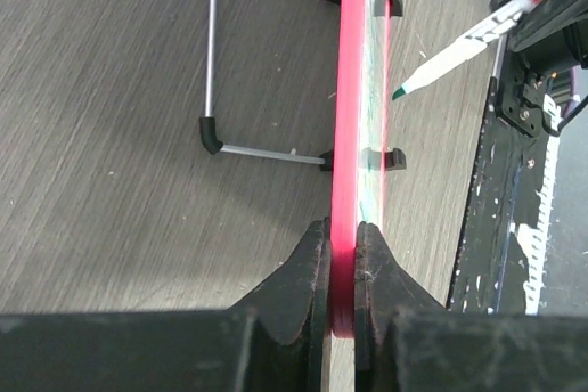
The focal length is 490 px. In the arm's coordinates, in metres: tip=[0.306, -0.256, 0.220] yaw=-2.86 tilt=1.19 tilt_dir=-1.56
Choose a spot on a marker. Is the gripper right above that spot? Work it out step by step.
Marker: pixel (500, 22)
Going straight down, the gripper lands at: (167, 262)
Offset right in the picture ≈ 0.072 m
Offset up in the picture ≈ 0.092 m
Picture right, in the arm's axes = (cos(yaw), sin(yaw)) = (cos(-2.86), sin(-2.86)) = (-0.961, -0.278)
Picture up, in the arm's axes = (-sin(yaw), cos(yaw)) = (0.278, -0.961)
Move = offset right × picture right + offset up × picture up = 0.072 × (-0.961, -0.278) + 0.092 × (0.278, -0.961) = (-0.044, -0.108) m
Goal = tip + move = (0.306, -0.256) + (-0.044, -0.108) = (0.262, -0.364) m
Distance to move = √((-0.044)² + (-0.108)²) = 0.117 m
Lined up (within 0.02 m)? 0.117 ≥ 0.02, so no
